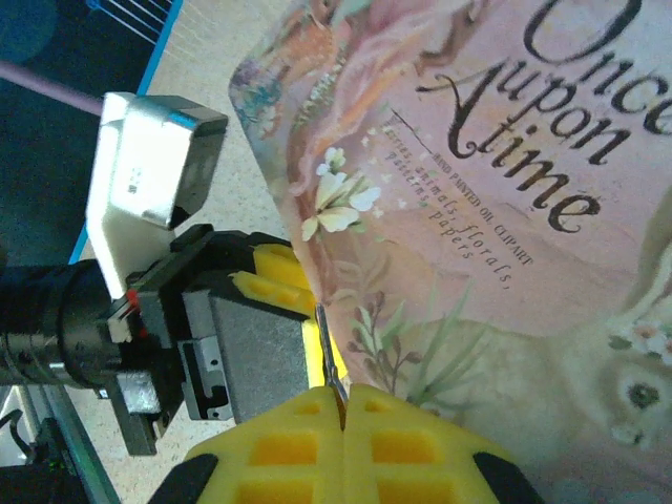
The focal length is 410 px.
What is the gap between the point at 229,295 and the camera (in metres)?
0.150

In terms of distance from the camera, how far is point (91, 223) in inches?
5.94

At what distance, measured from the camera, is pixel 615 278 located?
0.292 feet

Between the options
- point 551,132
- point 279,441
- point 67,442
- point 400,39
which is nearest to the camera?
point 279,441

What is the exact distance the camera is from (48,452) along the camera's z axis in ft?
1.480

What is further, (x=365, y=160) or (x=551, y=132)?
(x=365, y=160)

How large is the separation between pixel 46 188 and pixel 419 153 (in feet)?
2.251

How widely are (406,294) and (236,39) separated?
443 millimetres

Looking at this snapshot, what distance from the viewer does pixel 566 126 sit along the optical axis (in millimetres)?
106

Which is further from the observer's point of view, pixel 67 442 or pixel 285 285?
pixel 67 442

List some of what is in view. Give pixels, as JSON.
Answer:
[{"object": "key", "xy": [327, 347]}]

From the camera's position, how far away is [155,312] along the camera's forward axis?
0.146 meters

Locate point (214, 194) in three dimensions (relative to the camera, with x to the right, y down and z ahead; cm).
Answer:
(-11.7, -5.9, 39.2)

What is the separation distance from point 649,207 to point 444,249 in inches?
1.91

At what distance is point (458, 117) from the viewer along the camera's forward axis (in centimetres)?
12.9

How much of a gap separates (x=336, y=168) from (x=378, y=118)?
0.080 ft

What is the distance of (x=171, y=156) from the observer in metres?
0.141

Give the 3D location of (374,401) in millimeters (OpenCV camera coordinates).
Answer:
(7, 29, 82)
